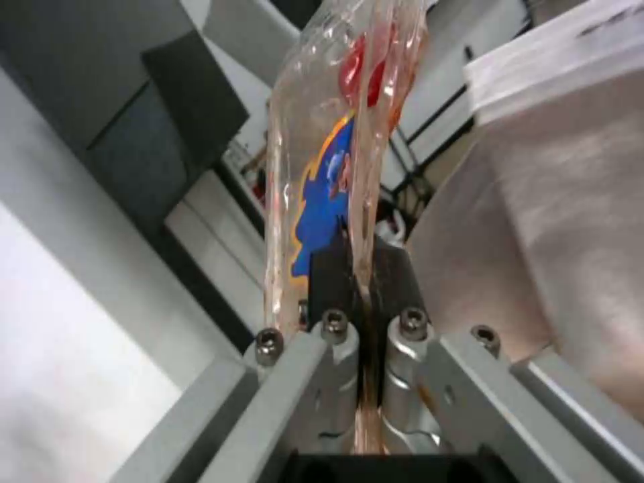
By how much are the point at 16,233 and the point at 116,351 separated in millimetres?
247

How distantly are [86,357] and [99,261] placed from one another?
16.1 cm

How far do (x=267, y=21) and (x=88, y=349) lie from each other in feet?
3.575

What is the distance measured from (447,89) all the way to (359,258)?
2.992m

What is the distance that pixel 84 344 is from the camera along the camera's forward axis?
0.690 metres

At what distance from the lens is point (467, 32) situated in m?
2.613

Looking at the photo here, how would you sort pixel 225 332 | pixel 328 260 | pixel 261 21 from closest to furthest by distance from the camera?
pixel 328 260 → pixel 225 332 → pixel 261 21

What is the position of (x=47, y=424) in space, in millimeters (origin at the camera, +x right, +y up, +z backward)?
(-641, -323, -755)

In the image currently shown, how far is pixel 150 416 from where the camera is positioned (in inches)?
30.23

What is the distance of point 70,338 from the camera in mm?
683

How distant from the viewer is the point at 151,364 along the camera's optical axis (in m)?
0.718

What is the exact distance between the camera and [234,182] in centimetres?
129.6

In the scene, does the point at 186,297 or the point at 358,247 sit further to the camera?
the point at 186,297

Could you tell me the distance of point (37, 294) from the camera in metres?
0.645

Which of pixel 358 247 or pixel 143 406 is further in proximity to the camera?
pixel 143 406

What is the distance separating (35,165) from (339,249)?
80.4cm

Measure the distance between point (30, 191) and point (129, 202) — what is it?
17.4cm

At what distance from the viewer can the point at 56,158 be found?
704 millimetres

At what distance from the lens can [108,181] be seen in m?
0.651

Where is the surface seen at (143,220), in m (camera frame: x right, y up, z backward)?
(-0.383, 0.033, -0.695)

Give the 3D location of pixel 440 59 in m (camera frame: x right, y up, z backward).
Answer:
(0.972, 1.125, -2.674)

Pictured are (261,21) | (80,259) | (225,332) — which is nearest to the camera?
(80,259)

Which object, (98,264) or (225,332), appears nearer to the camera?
(98,264)
